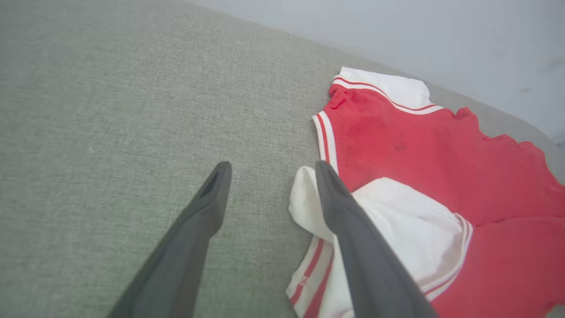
### how far point 220,187 from point 250,143
Give it in mm. Leave out the unit.
92

### Point 409,116 and point 512,258: which of them is farther from the lens?
point 409,116

### Point 220,187 or point 318,242: which one is nearer the camera?
point 220,187

### what depth is point 250,143 at
Give it in mm. Leave out the unit.
179

### Estimate the camera's range to point 451,66. Give it in mm. Leave out the unit.
565

### Less than 400 millimetres from the camera: is that where point 121,32 is?
Yes.

### Quick check: how far is point 451,66 from point 121,32? Give it in mm. Leave out the unit.
717

